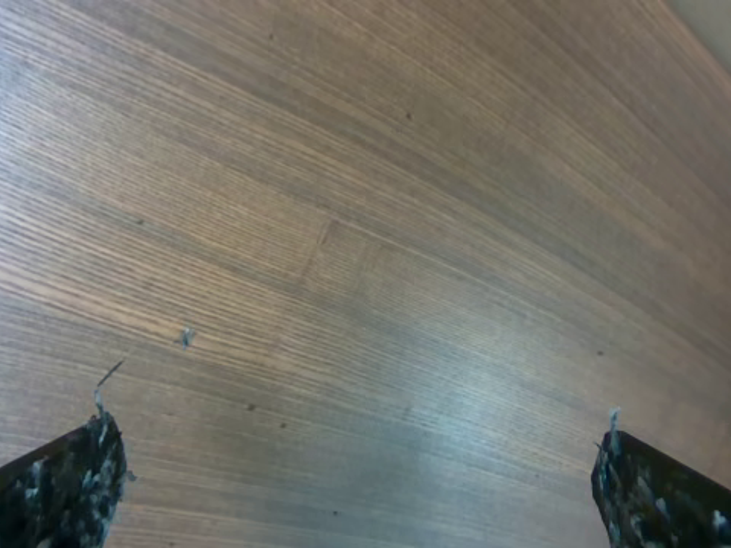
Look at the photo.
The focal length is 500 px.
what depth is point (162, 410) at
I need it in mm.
Roughly 263 mm from the viewpoint.
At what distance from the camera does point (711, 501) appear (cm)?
About 6.7 cm.
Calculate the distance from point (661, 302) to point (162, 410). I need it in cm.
About 40.9 cm, straight-line.
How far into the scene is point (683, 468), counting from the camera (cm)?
Around 7.6 cm.
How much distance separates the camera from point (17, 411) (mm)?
Around 235 mm.
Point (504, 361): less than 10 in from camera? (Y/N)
N.
